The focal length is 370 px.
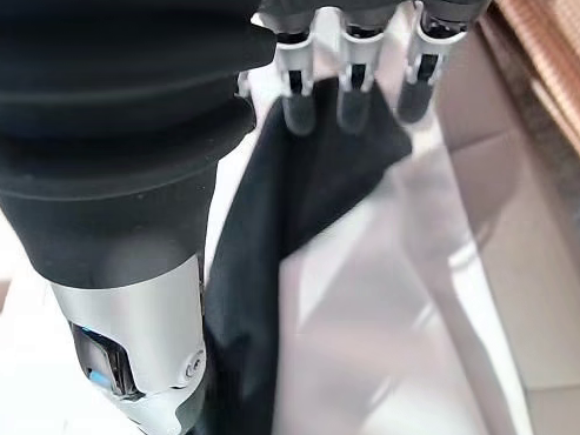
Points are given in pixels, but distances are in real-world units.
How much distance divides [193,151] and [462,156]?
35.7 cm

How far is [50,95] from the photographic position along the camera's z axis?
48mm

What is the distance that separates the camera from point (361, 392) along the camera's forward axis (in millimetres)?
272

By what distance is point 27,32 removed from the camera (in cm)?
4.5

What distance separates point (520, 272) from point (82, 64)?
37.1cm

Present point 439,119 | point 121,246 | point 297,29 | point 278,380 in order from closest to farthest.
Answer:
point 121,246 < point 297,29 < point 278,380 < point 439,119

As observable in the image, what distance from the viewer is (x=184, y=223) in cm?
7.0

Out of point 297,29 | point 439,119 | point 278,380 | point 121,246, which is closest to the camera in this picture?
point 121,246

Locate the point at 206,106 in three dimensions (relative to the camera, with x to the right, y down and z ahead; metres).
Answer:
(-0.014, -0.019, 0.064)

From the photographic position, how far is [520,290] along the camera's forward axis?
32.0cm

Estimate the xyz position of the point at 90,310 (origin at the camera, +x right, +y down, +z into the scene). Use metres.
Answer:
(-0.039, 0.018, 0.073)

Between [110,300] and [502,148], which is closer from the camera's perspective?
[110,300]

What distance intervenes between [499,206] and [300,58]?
0.937ft

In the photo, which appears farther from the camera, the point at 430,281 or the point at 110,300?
the point at 430,281

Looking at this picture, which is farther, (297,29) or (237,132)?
(297,29)

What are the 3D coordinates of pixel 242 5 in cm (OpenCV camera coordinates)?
(-0.8, -3.5, 6.1)

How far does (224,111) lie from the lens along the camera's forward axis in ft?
0.220

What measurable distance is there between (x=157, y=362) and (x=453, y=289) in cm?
29.4

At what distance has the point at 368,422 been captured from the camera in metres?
0.264

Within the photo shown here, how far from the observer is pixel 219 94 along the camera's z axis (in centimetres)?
6.6

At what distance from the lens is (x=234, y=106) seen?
2.77 inches

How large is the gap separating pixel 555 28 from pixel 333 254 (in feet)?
1.223

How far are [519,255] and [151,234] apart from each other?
35.6 centimetres
